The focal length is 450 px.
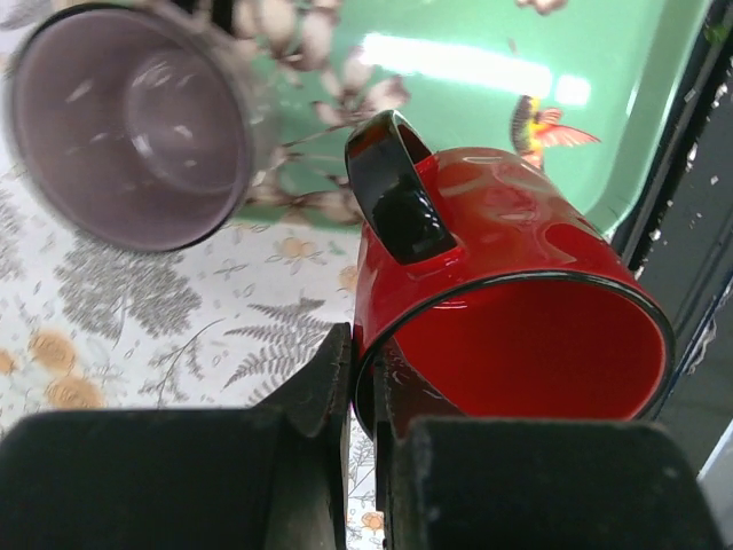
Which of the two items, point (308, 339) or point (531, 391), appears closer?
point (531, 391)

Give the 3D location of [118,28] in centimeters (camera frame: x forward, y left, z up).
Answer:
(16.0, 9.0, 9.1)

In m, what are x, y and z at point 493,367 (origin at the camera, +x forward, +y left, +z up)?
(0.167, -0.047, -0.033)

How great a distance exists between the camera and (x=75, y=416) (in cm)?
3.4

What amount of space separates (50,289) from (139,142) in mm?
124

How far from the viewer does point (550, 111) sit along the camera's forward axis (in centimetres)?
24.6

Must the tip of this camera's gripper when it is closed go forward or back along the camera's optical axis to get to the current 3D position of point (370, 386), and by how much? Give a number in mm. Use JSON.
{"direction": "back", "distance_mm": 33}

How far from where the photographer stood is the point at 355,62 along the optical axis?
9.18 inches

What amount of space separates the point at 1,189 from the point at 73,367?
124 millimetres

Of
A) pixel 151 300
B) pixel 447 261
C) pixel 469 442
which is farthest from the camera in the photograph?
pixel 151 300

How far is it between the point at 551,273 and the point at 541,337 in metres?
0.071

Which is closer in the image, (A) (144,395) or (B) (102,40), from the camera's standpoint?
(B) (102,40)

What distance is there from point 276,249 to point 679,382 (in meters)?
0.300

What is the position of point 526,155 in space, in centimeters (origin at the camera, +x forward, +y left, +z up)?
(25.4, -9.0, 7.1)

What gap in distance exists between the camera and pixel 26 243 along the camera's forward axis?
27.2 centimetres

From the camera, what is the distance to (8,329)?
0.294m

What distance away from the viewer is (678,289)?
293mm

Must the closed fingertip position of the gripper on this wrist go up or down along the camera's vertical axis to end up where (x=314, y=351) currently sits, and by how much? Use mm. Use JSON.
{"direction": "down", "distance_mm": 30}

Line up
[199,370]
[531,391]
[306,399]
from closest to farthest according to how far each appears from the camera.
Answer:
[306,399] → [531,391] → [199,370]

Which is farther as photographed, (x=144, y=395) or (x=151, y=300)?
(x=144, y=395)

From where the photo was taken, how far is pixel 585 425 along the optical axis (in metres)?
0.033

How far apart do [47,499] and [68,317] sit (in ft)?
1.037

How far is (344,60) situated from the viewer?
23.3cm

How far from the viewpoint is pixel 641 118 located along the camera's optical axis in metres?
0.242

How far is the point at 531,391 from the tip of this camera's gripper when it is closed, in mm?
64

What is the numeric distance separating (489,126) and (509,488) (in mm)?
244

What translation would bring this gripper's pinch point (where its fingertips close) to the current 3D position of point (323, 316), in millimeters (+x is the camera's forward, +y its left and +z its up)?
(147, 28, -6)
